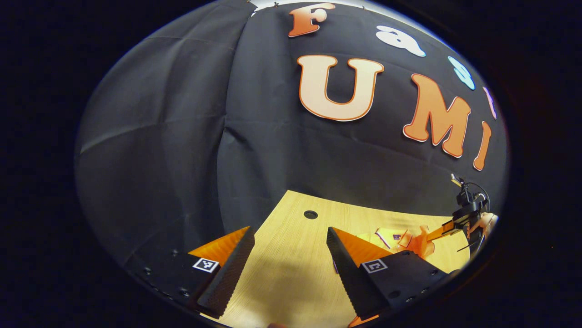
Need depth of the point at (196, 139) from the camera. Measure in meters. The point at (196, 139) sits about 0.443 m away.
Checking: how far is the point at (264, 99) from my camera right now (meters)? I'd say 0.541 m.
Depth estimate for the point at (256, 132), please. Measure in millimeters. 588 mm or so.
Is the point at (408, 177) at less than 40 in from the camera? Yes.
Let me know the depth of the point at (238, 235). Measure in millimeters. It's about 120 mm away.
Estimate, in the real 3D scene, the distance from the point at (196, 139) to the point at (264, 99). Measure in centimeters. That's roughly 32.6 cm.
